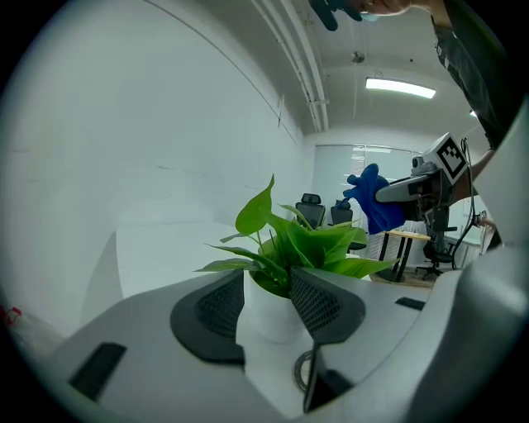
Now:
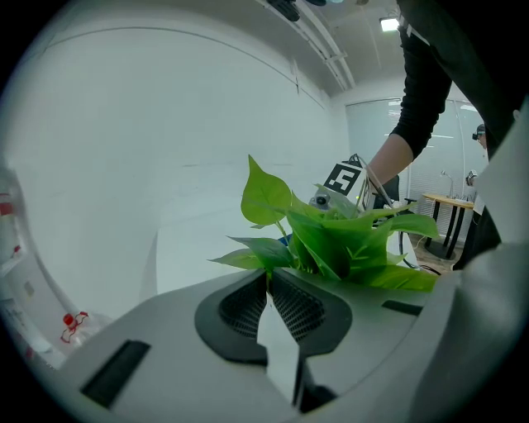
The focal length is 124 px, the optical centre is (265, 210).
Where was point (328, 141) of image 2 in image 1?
[295, 174]
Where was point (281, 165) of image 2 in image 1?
[250, 188]
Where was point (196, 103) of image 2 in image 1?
[188, 111]
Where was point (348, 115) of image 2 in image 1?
[316, 154]
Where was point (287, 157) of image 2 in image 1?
[257, 182]
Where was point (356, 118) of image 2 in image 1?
[323, 158]
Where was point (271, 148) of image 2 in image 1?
[244, 171]
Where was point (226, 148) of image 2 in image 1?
[204, 161]
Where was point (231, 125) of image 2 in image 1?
[214, 141]
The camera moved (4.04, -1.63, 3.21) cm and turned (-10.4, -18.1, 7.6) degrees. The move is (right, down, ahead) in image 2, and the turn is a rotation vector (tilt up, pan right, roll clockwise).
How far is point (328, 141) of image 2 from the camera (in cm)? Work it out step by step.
Same point in image 1: (295, 174)
Lens distortion: too large to triangulate
Estimated depth: about 166.1 cm
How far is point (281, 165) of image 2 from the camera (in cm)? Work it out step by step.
Same point in image 1: (250, 188)
Lens distortion: small
Corrected for the turn = (250, 188) rotated by (10.4, 18.1, -7.6) degrees = (285, 163)
Parallax in x = 285 - 281 = 4 px, too small to triangulate
Estimated depth: about 106.4 cm
